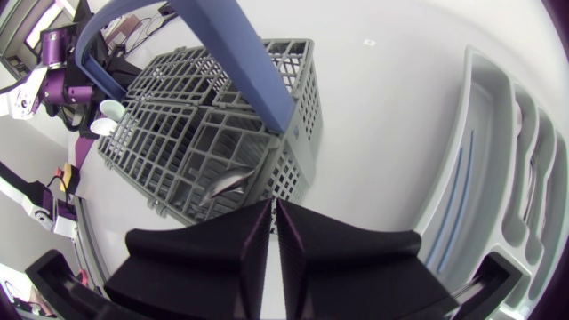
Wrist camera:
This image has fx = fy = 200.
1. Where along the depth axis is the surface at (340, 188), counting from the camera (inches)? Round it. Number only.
9
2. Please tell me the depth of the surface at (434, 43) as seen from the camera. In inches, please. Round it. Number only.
11
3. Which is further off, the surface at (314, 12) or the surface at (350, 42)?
surface at (314, 12)
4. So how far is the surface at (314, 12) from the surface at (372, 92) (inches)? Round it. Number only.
9
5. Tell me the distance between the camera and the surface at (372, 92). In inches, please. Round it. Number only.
11
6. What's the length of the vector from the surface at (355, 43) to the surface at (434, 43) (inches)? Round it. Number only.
7
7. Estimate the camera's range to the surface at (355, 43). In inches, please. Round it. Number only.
12
